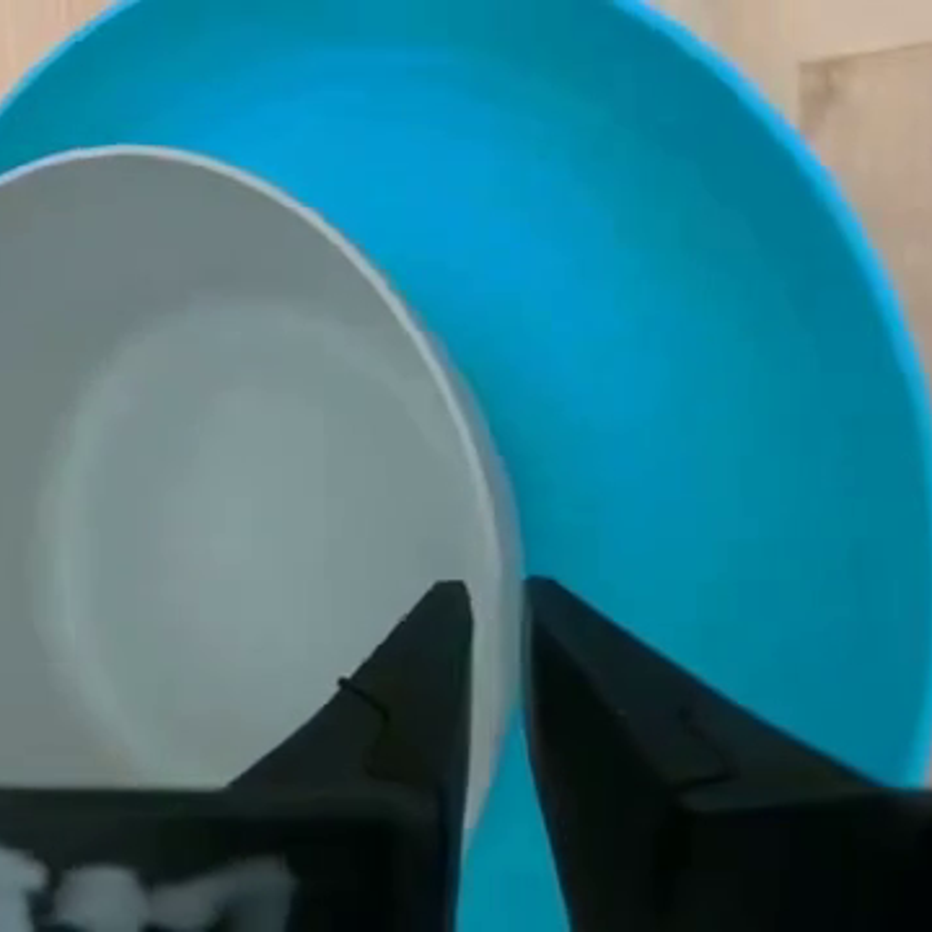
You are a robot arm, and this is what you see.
[INFO] TCP lateral offset to the plate at pixel <744, 389>: right: 2 in
[INFO] the plate at pixel <744, 389> offset from fingertips along pointing direction: 2 in
